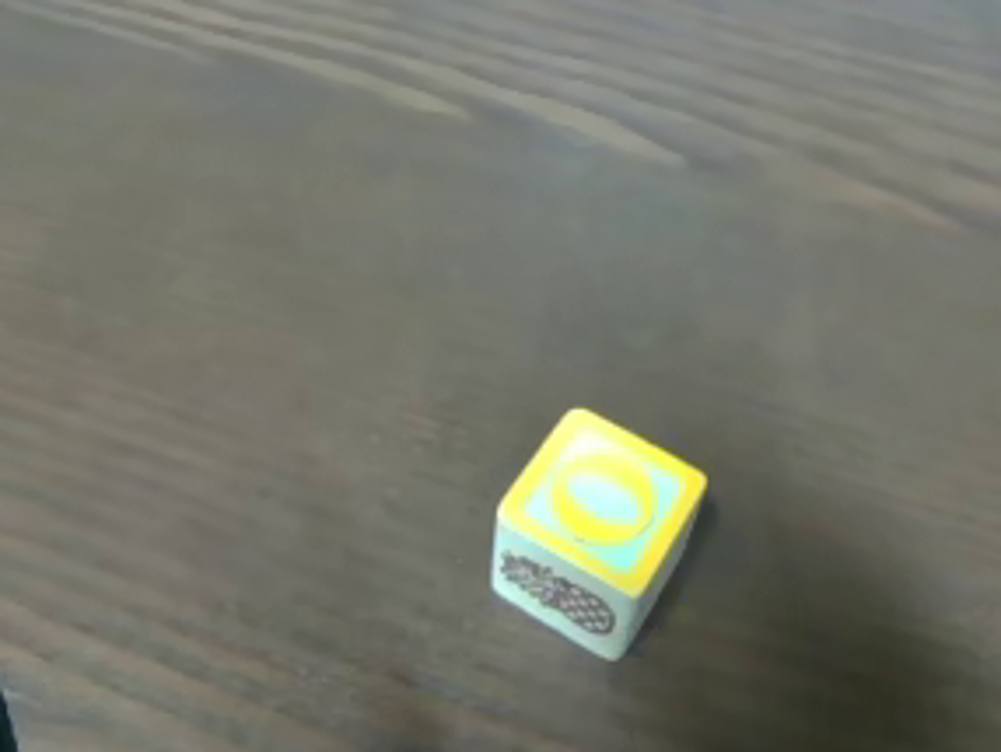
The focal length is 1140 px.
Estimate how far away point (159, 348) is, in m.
0.26
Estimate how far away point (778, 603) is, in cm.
23.1
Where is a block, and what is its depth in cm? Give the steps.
Position in the image: (600, 505)
Edges: (540, 617), (641, 441)
Size in the image = √((641 - 540)² + (617 - 441)²) = 203 px
Physical size ≈ 3.9 cm
Distance = focal length · physical size / size in the image = 1140 · 3.9 / 203 = 21.9 cm
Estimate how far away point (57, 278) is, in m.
0.27
